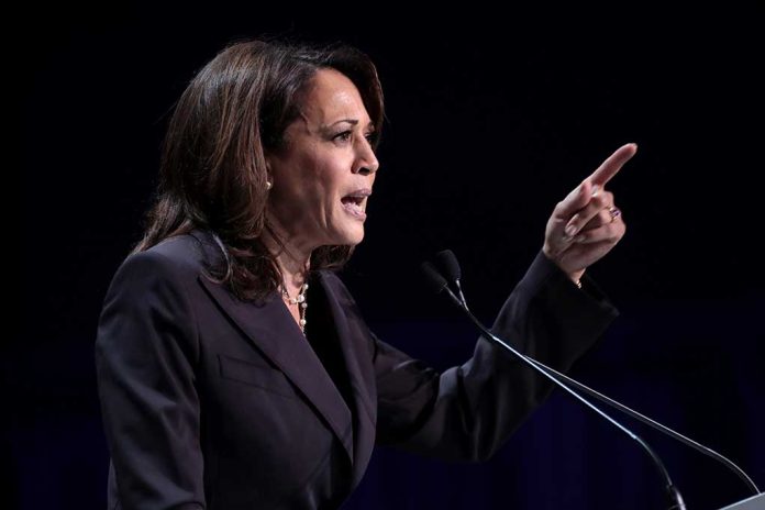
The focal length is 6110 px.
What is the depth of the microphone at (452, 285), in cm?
640.4
